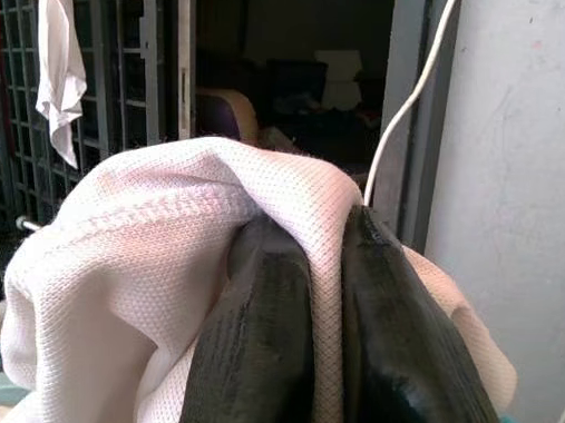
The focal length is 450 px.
Prompt: For this image, determine the depth of the point at 54,414. Reply in plain English.
Response: Measured from the camera, the point at 54,414 is 0.090 m away.

Prompt: For this image, determine the depth of the point at 266,287. Reply in plain English.
Response: Measured from the camera, the point at 266,287 is 0.063 m away.

Prompt: For this image, determine the depth of the point at 117,176. Reply in plain English.
Response: Measured from the camera, the point at 117,176 is 0.093 m away.

Prompt: For this image, determine the depth of the point at 517,88. Reply in plain English.
Response: Measured from the camera, the point at 517,88 is 0.657 m away.

Prompt: For this image, determine the depth of the point at 428,177. Reply in plain English.
Response: Measured from the camera, the point at 428,177 is 0.751 m away.

